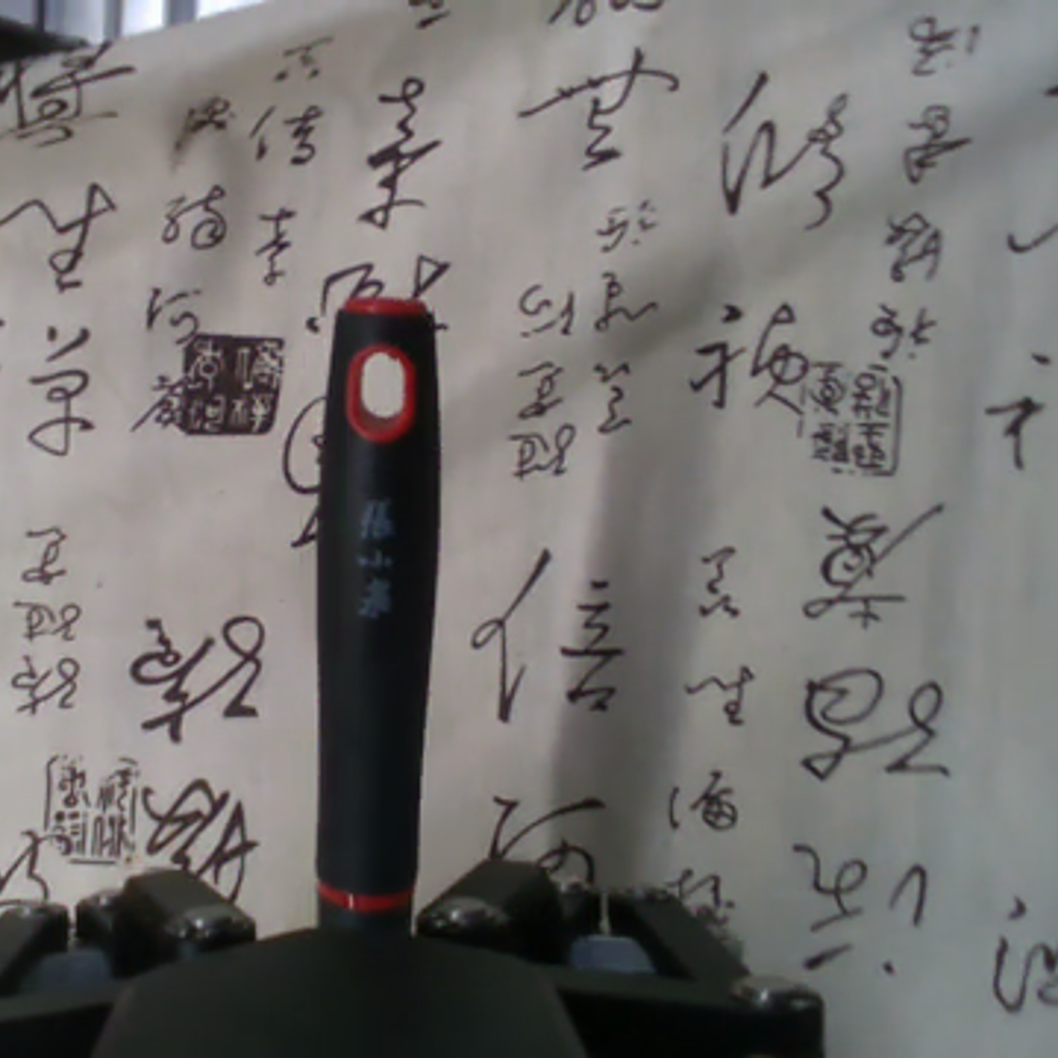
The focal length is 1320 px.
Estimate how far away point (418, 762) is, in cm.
28.8
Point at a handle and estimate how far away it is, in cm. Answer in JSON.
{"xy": [380, 518], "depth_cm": 26.7}
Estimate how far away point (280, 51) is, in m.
0.367
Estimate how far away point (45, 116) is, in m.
0.358
